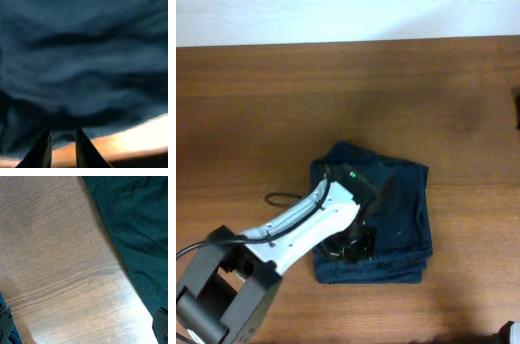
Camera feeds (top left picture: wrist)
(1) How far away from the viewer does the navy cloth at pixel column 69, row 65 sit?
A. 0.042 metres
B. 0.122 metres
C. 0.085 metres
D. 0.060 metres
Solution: B
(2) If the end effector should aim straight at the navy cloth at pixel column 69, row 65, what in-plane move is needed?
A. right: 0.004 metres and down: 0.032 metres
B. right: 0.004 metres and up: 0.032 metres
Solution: B
